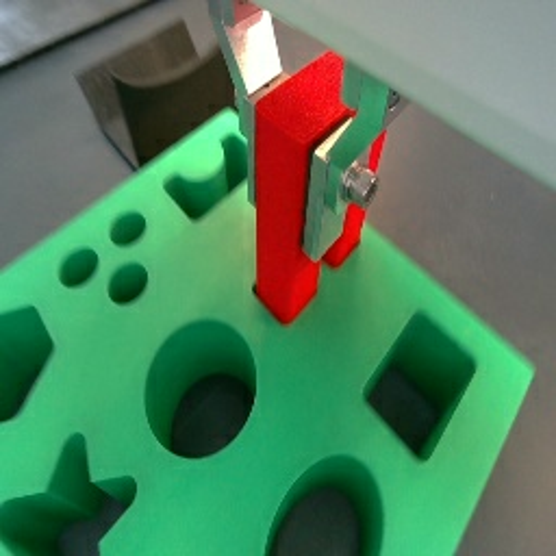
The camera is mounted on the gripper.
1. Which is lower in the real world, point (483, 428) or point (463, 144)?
point (463, 144)
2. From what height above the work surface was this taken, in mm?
201
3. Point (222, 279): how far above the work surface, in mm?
50
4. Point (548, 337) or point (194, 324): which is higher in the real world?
point (194, 324)
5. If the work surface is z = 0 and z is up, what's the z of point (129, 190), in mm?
50
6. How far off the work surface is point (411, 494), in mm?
50
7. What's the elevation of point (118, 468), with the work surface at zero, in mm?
49
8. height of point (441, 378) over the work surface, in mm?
23
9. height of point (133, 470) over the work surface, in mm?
50
